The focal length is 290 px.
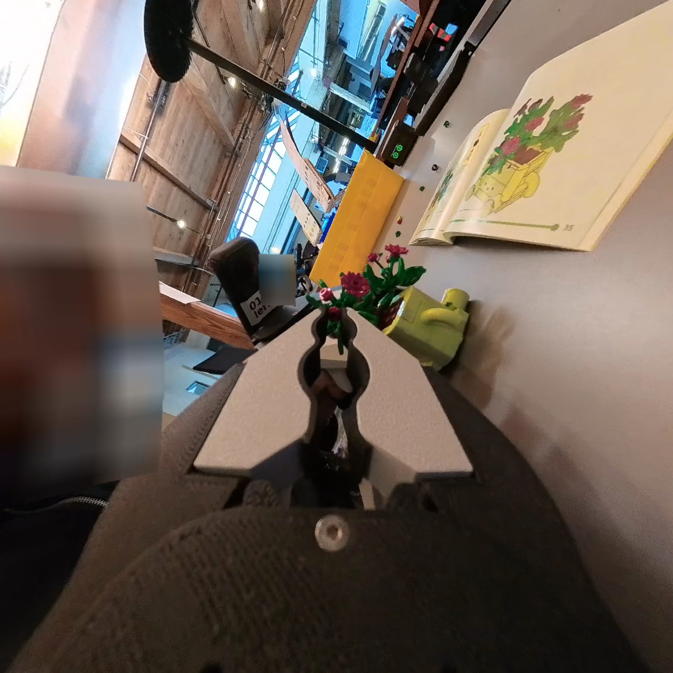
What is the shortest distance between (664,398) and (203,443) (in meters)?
0.120

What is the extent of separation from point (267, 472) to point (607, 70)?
0.220 metres

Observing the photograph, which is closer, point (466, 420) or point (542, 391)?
point (466, 420)

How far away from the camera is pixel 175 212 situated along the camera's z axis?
4.956 meters

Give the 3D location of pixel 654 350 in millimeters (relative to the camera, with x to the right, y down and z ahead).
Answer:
(92, 4, 84)

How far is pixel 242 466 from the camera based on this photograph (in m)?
0.064

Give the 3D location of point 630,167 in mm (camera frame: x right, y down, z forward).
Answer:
(115, -67, 113)

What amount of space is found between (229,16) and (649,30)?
6.309 m

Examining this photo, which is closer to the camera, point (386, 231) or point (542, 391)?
point (542, 391)

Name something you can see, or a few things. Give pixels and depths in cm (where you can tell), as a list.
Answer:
- yellow bin (359, 214): 59.4 cm
- green flower sprig (338, 305)

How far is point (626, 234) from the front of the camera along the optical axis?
0.106 m

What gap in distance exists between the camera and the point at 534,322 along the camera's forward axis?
0.129 metres

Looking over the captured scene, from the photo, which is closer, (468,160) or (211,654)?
(211,654)

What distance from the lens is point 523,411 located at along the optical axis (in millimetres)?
116

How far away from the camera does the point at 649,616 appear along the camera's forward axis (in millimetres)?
65

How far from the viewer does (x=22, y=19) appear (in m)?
1.527

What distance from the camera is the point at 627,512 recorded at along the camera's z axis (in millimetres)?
75

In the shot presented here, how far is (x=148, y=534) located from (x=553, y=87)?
255mm
